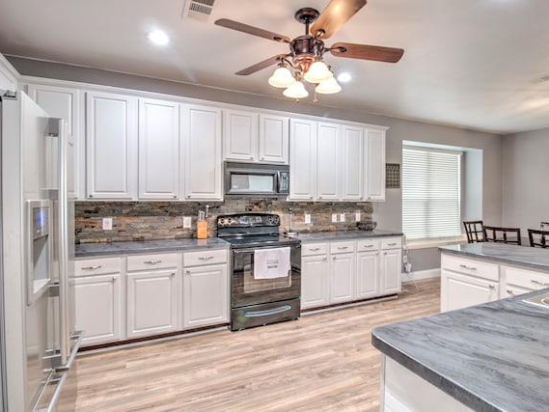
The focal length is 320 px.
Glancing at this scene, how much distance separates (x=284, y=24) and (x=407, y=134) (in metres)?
3.50

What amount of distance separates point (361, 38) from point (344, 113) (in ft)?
7.04

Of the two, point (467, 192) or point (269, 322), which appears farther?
point (467, 192)

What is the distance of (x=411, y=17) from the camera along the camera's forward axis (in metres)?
2.25

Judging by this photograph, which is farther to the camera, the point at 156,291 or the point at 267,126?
the point at 267,126

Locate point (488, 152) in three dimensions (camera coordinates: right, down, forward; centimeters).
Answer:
(405, -100, 602)

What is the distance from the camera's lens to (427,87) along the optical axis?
367 centimetres

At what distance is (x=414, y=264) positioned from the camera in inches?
213

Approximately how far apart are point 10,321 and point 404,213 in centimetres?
541

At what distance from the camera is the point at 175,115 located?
3373mm

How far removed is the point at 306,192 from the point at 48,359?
10.3 feet

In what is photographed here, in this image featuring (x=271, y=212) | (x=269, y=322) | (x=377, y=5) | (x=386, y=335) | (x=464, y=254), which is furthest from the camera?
(x=271, y=212)

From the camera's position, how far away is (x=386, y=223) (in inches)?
199

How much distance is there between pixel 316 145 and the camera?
4123mm

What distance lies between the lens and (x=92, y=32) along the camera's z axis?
256 cm

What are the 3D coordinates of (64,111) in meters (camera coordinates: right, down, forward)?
(-1.87, -0.84, 2.95)

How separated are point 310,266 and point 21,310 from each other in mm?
2950

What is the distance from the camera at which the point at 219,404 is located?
7.15 feet

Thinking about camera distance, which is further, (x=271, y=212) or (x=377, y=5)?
(x=271, y=212)

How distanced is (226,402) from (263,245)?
5.08ft

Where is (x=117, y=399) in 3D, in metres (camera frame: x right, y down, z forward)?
(-1.07, 1.32, 2.24)

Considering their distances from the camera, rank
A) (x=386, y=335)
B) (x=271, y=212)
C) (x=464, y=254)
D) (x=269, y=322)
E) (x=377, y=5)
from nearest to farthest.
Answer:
1. (x=386, y=335)
2. (x=377, y=5)
3. (x=464, y=254)
4. (x=269, y=322)
5. (x=271, y=212)

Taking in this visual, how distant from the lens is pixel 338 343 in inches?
121
